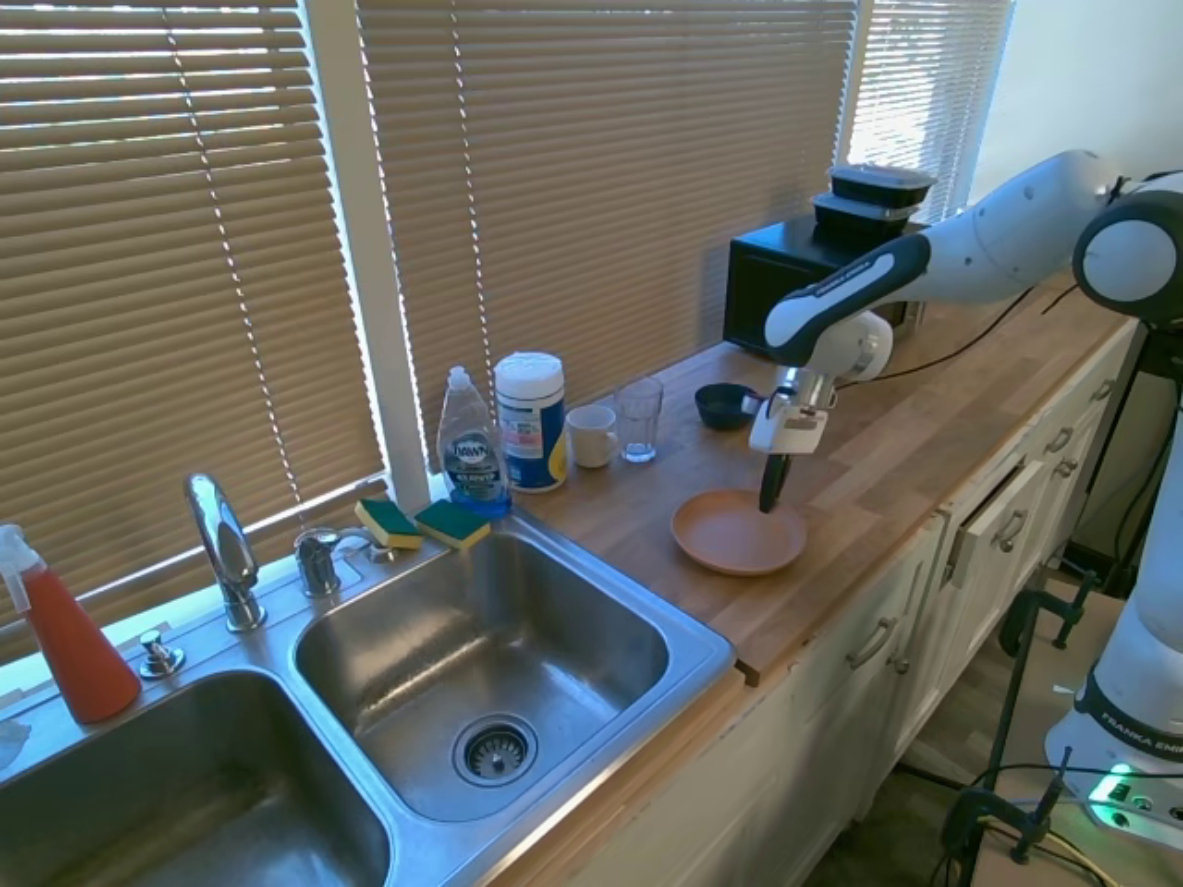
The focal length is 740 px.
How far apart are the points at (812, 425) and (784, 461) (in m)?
0.085
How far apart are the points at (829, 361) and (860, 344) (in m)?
0.046
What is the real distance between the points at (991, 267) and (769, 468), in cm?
44.0
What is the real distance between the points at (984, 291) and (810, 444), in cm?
40.9
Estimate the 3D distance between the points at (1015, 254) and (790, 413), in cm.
37.7
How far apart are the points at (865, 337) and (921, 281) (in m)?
0.156
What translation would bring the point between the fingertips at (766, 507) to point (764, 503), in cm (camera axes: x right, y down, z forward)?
-0.5, -0.6, -0.7
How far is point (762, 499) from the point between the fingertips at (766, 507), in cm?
1.5
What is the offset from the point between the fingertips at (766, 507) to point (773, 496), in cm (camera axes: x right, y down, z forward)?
0.7, -1.9, -1.9
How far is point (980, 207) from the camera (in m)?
0.780
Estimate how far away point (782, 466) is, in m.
1.125
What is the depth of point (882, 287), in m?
0.847
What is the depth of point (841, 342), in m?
0.965
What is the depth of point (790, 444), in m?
1.103
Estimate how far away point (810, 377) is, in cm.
107.3
